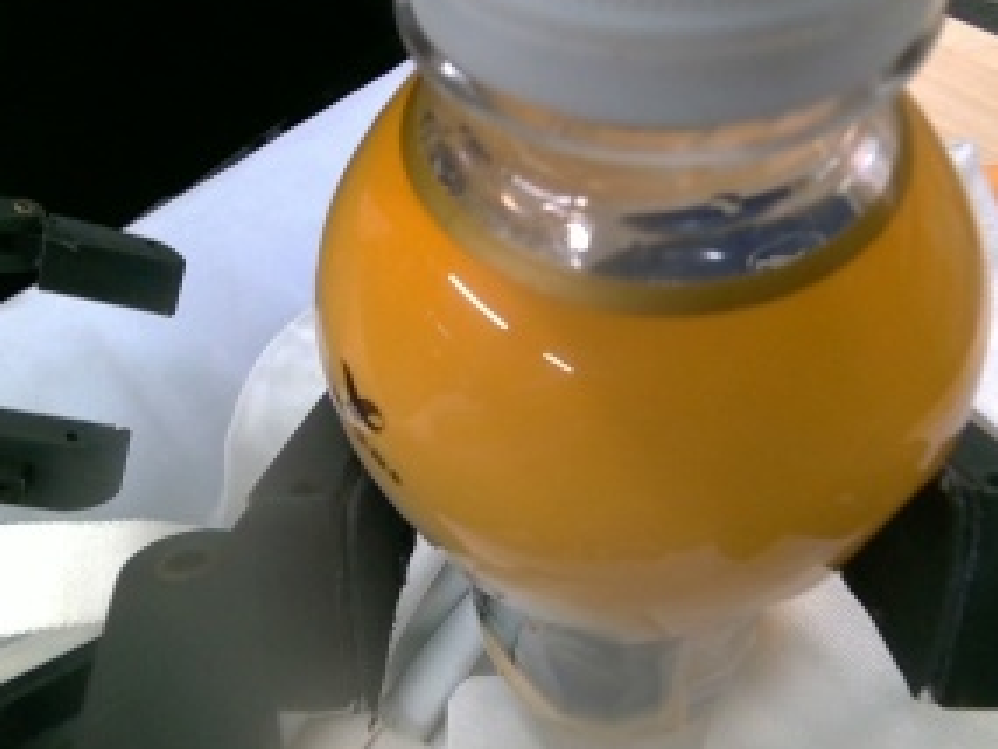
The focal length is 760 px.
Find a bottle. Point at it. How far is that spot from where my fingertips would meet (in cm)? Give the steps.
Where the fingertips would meet: at (605, 411), depth ≈ 11.2 cm
Bottle: at (653, 288), depth ≈ 5.5 cm
Forward = object depth - fingertip depth = 5.5 - 11.2 = -5.7 cm
Right of the fingertips ≈ -0.1 cm
Down from the fingertips ≈ -1.2 cm
Distance = √(forward² + right² + down²) = √((-5.7)² + (-0.1)² + (-1.2)²) = 5.8 cm
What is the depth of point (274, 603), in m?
0.07
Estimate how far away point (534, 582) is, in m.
0.07
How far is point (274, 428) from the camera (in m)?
0.24
